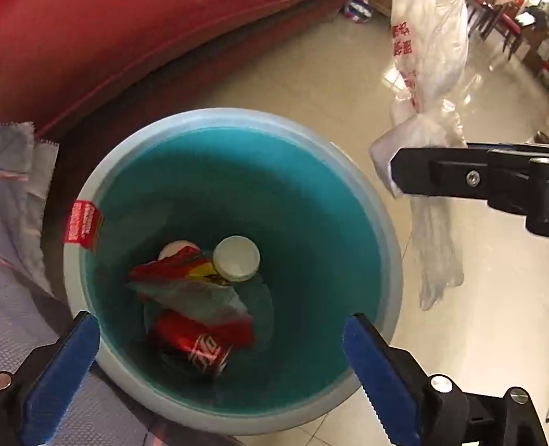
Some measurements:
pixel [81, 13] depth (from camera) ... 0.31 meters.
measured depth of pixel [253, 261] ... 0.36 meters.
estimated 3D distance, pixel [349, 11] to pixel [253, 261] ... 1.59 meters.
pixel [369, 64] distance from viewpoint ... 1.21 meters.
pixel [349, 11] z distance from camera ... 1.38 meters.
